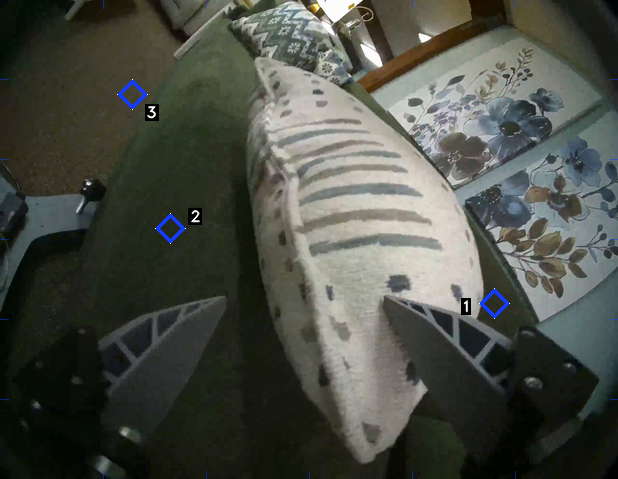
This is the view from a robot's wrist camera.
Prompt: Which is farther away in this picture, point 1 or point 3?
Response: Point 3, it's more distant.

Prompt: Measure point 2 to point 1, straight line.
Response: Roughly 734 mm.

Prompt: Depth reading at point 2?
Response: Roughly 234 mm.

